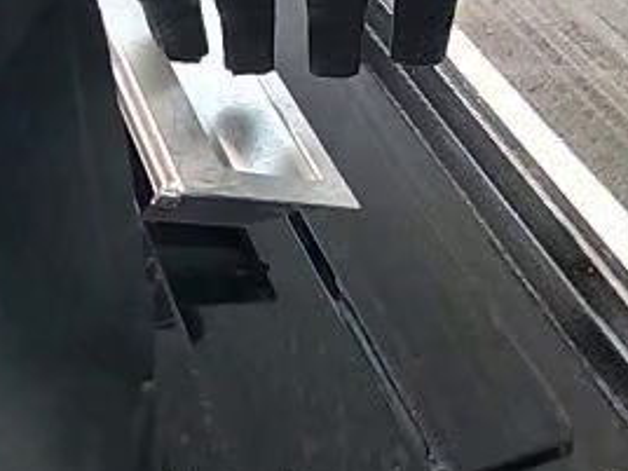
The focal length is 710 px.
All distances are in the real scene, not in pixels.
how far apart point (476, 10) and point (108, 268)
Straight-line distance, point (476, 10) to point (108, 268): 0.785 m.
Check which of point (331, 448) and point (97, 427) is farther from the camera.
Between point (331, 448) and point (97, 427), the one lying at greater depth is point (331, 448).
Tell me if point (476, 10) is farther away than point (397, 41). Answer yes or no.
Yes
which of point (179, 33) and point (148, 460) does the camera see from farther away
Looking at point (179, 33) and point (148, 460), the one further back is point (179, 33).
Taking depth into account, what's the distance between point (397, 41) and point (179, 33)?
The vector from point (397, 41) to point (179, 33) has a length of 0.046 m.
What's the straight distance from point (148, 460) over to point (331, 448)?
A straight line from point (148, 460) to point (331, 448) would be 0.178 m long.
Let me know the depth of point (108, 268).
In this image, the depth of point (108, 268) is roughly 0.065 m.
